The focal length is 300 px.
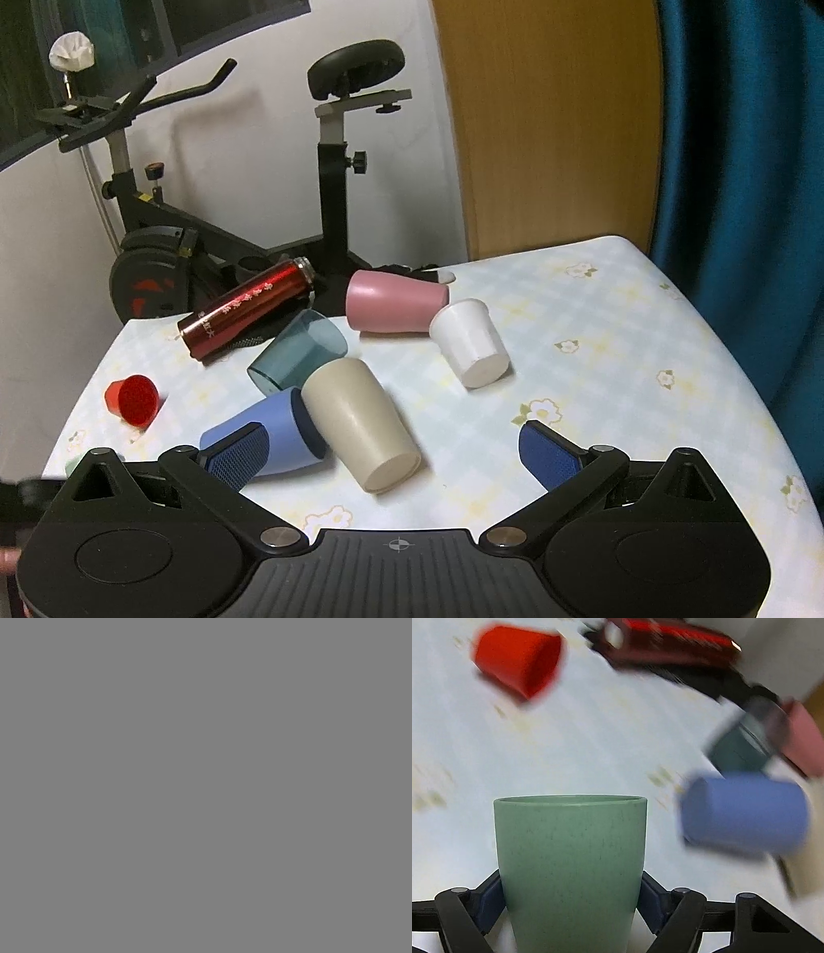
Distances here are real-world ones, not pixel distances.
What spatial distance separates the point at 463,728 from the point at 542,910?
6.84 inches

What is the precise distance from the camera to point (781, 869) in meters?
0.268

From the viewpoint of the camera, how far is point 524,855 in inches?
4.01

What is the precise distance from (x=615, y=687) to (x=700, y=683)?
0.126 m

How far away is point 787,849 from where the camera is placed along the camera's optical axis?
22.5 centimetres

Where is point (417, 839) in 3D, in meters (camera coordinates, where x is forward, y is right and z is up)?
(0.162, -0.130, -0.034)

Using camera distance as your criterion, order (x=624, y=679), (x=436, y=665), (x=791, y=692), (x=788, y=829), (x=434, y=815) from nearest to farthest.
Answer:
1. (x=434, y=815)
2. (x=788, y=829)
3. (x=436, y=665)
4. (x=624, y=679)
5. (x=791, y=692)

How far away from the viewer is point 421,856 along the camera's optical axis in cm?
15.8

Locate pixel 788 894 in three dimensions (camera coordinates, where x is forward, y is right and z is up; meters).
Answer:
(0.256, 0.178, -0.106)

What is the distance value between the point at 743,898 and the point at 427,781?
8.11 inches

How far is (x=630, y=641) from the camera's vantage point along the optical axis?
0.943ft

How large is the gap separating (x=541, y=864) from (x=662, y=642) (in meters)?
0.282

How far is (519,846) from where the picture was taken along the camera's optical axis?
0.102 m

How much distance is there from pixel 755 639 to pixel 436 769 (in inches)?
38.48

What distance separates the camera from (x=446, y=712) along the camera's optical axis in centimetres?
21.7

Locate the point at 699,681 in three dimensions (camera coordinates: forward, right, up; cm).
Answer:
(36.0, 10.6, 13.3)

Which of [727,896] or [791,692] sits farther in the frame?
[791,692]

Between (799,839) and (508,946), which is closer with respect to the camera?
(508,946)

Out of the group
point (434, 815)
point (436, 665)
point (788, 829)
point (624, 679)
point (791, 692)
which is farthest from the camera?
point (791, 692)

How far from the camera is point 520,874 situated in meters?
0.105

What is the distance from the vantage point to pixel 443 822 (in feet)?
0.574

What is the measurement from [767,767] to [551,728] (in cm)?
19.9

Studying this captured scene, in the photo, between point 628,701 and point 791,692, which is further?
point 791,692
